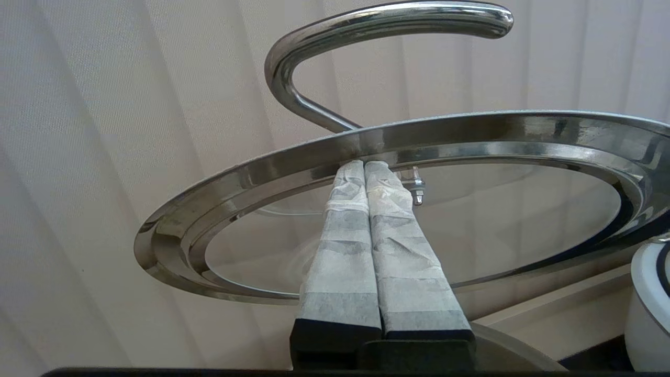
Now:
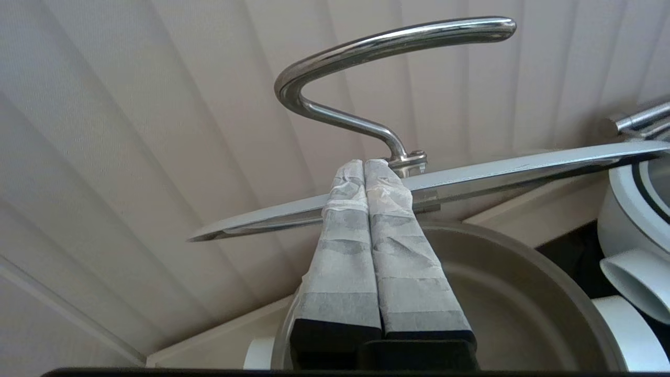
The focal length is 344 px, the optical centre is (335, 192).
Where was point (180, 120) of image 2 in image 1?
[177, 187]
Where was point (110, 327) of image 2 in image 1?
out of view
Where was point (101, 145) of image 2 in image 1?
[91, 202]
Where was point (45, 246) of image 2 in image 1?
out of view
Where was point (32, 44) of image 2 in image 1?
[56, 99]
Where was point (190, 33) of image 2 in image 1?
[205, 107]
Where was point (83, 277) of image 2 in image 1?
[22, 354]
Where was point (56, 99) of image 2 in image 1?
[61, 151]
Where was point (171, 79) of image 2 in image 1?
[178, 147]
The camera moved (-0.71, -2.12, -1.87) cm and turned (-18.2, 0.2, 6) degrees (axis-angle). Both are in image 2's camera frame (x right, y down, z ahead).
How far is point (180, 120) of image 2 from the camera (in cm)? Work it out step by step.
Match in image 1: (177, 187)
Lens distortion: small
Corrected for the turn = (177, 187) rotated by (18.2, -0.2, -6) degrees = (162, 92)
Parallax in y = 92 - 120 = -28 px
Pixels from centre = 92 - 192 = -100 px
Depth = (focal length · move down - pixels from centre · move ahead) / parallax = (344 · (-2.12) - (-100) · (-1.87)) / (-28) = (-729.28 - 187) / (-28) = -916.28 / (-28) = 32.7 cm
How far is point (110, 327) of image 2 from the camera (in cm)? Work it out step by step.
Match in image 1: out of view, so can't triangulate
Depth ≈ 47.9 cm
